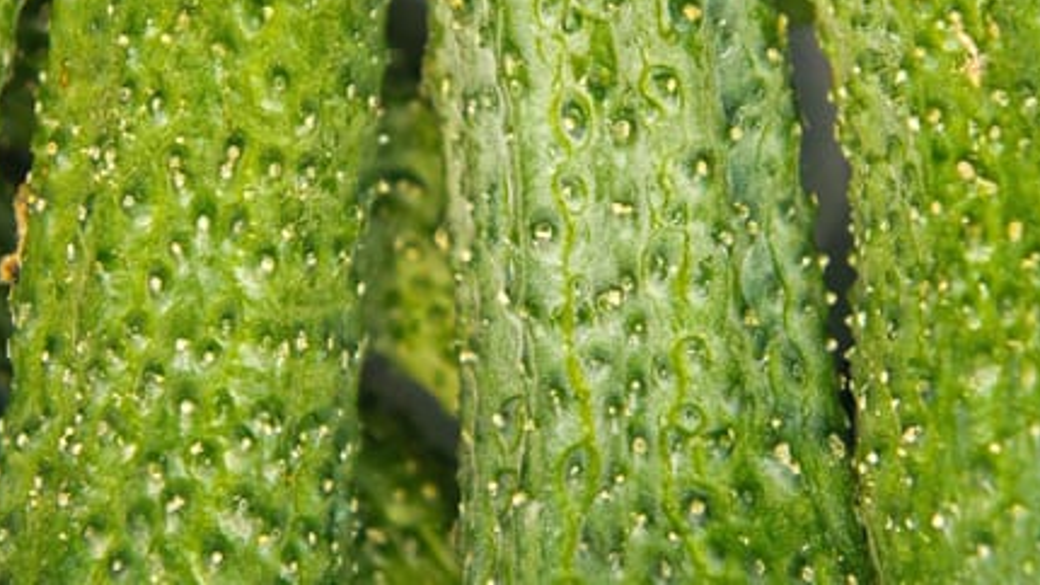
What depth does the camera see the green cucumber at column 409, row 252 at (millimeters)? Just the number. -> 238
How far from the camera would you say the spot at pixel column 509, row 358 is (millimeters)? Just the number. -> 210
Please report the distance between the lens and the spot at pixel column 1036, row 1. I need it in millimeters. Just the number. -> 199
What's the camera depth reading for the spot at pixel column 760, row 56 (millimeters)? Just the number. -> 208
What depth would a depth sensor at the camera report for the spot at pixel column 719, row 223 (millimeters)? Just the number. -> 205
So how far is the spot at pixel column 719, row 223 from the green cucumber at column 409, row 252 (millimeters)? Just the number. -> 43
